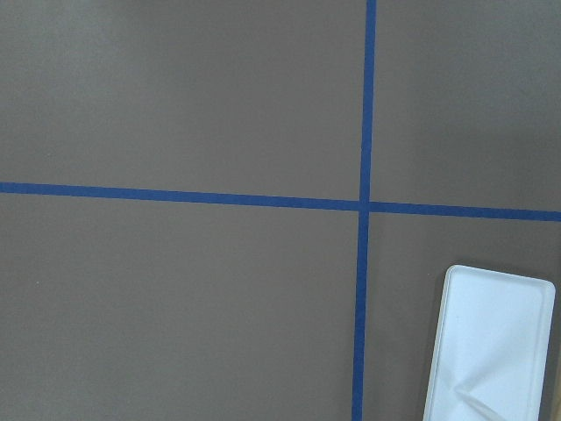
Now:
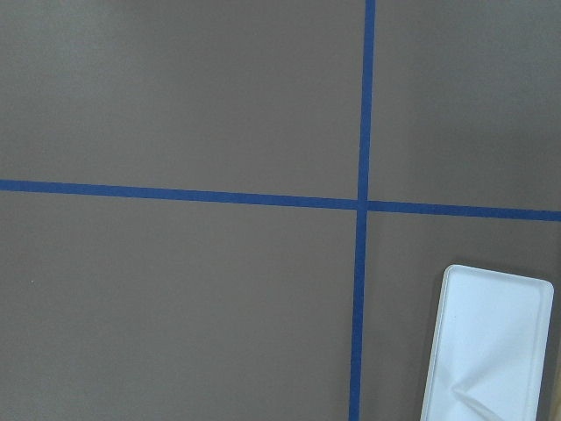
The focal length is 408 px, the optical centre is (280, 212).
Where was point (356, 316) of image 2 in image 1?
[358, 316]
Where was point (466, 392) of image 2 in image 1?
[469, 392]
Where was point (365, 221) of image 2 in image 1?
[367, 222]
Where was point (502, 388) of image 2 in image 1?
[505, 388]
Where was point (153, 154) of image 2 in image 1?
[157, 157]
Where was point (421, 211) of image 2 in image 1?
[422, 212]
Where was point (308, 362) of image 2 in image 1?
[310, 363]
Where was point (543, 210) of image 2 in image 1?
[545, 211]
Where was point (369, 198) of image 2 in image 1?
[371, 199]
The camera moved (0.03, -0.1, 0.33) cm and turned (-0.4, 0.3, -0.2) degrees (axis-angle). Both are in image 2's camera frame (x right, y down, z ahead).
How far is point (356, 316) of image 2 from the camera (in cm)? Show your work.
In image 1: (358, 316)
Lens distortion: small
Without the rotation = (358, 316) rotated by (0.4, -0.3, 0.2) degrees = (355, 313)
Shift in y = 313 - 316 = -3 px, too small to triangulate
Depth by eye ≈ 39.0 cm
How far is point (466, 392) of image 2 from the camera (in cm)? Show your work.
In image 1: (469, 392)
Lens distortion: small
Without the rotation = (469, 392) rotated by (0.4, -0.3, 0.2) degrees = (465, 389)
Shift in y = 389 - 392 = -3 px, too small to triangulate
Depth by eye ≈ 38.5 cm
